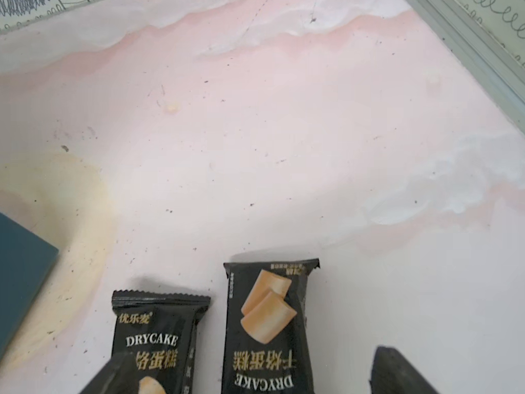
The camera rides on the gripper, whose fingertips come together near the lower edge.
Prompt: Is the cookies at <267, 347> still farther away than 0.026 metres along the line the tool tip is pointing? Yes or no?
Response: yes

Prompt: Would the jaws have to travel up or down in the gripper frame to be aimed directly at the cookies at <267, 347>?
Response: down

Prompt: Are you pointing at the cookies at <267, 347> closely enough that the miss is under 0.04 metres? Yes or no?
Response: no

